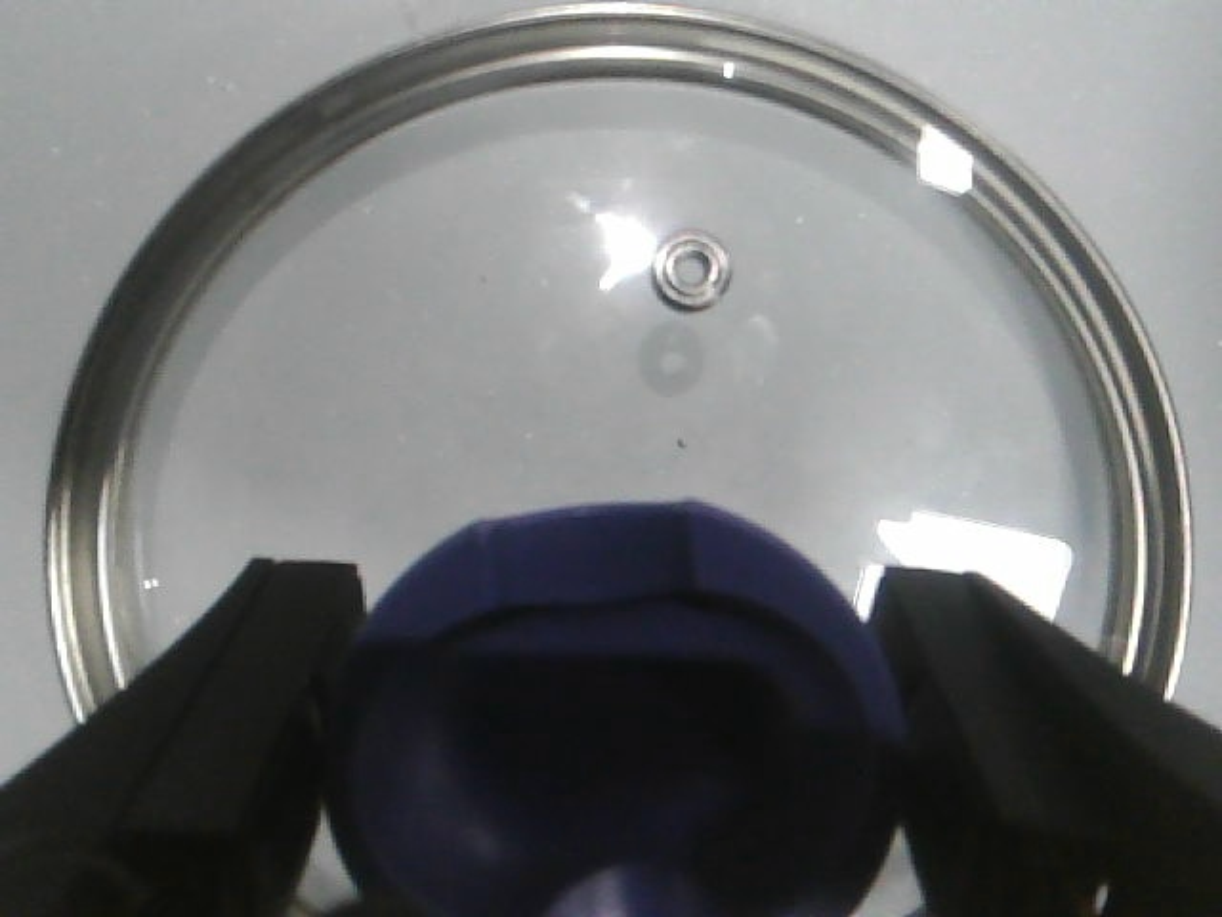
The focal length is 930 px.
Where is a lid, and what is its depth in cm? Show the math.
Pixel: (592, 253)
Endpoints: (82, 365), (1147, 340)
Apparent size = sqrt((1147 - 82)^2 + (365 - 340)^2) = 1065 px
Physical size: about 16.0 cm
Depth = focal length * physical size / apparent size = 930 * 16.0 / 1065 = 14.0 cm
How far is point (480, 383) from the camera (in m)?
0.149
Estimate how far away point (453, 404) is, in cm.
15.0
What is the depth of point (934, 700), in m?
0.088
